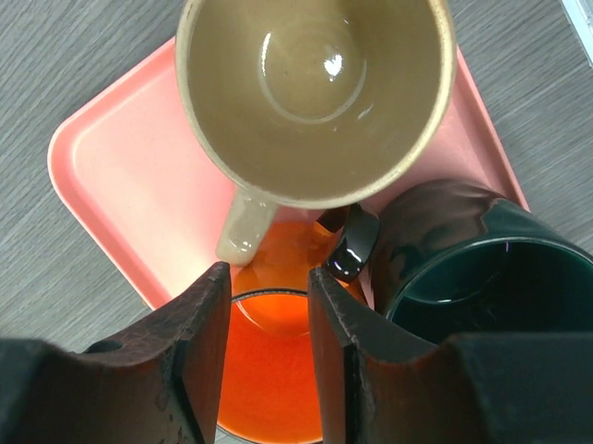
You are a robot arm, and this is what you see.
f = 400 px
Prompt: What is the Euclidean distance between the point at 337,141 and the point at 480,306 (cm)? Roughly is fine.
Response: 13 centimetres

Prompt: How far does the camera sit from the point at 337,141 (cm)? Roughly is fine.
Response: 18 centimetres

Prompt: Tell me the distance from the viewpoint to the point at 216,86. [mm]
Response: 151 millimetres

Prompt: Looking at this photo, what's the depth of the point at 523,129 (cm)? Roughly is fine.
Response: 21 centimetres

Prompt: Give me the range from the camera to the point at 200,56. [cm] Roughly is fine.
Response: 13 centimetres

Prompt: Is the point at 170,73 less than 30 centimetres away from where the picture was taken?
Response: yes

